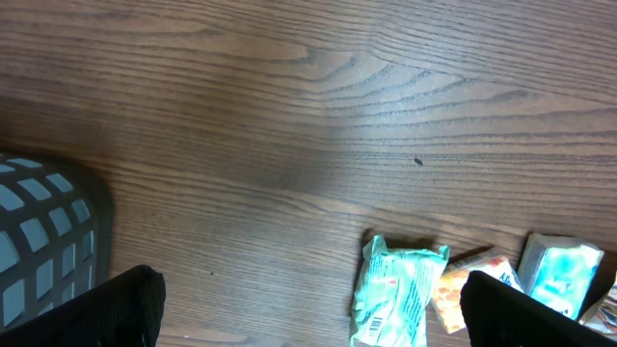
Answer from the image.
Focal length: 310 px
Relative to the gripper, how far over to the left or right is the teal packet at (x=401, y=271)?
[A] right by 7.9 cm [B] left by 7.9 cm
A
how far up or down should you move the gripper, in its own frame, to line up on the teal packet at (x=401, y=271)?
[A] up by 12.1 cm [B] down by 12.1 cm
B
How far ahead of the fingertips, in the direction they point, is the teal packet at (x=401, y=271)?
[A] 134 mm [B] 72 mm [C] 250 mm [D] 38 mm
A
